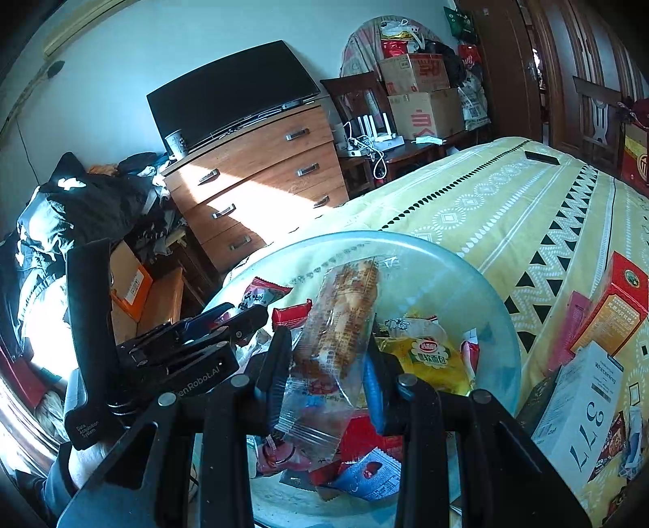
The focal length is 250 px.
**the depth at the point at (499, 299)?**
It's roughly 0.196 meters from the lens.

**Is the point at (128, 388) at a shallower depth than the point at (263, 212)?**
yes

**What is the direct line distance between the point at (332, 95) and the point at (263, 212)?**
roughly 0.873 meters

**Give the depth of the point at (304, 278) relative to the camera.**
I'd say 0.450 meters.

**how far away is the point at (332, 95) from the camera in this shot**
That's 1.240 meters.

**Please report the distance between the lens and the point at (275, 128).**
About 0.914 meters.

